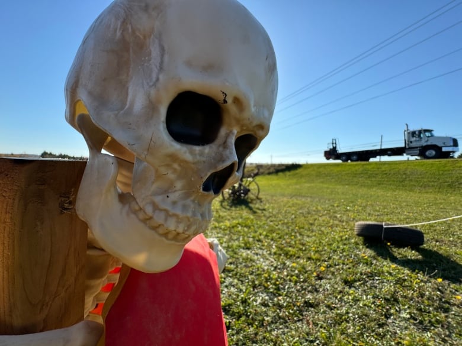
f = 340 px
Q1. What depth would a depth sensor at the camera report for the surface at (109, 172) in m?
A1. 0.227 m

Q2. What depth would a depth sensor at the camera report for the upper teeth near (170, 223) in m?
A2. 0.225 m

Q3. What depth would a depth sensor at the camera report for the skull jaw near (122, 214) in m?
A3. 0.227 m

Q4. What depth would a depth sensor at the camera report for the surface at (194, 1) in m?
A4. 0.222 m

Q5. What depth would a depth sensor at the camera report for the surface at (198, 180) in m?
A5. 0.228 m

